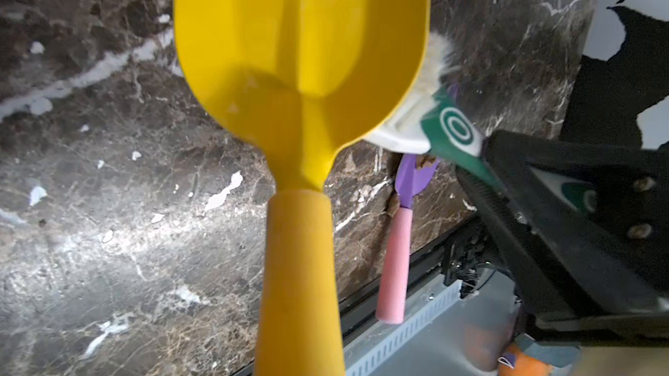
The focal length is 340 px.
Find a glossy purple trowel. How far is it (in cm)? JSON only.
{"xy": [414, 176], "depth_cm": 32.7}
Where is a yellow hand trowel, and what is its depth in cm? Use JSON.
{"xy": [304, 22], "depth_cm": 9.5}
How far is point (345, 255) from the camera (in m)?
0.31
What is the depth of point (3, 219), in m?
0.15
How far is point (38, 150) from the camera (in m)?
0.15
